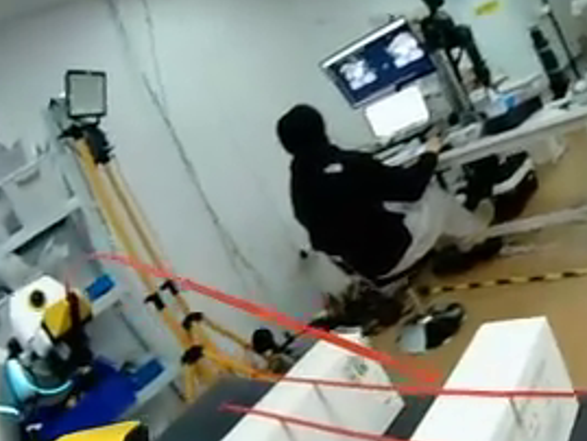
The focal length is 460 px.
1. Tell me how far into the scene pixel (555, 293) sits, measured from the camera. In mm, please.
About 1774 millimetres from the camera.
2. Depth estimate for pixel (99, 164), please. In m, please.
It's 2.141 metres away.
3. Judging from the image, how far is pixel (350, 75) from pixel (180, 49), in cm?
About 121.9 centimetres, straight-line.
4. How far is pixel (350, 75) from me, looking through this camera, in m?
2.548 metres from the camera.
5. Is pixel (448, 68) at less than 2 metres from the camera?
No.
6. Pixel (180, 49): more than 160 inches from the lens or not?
No.
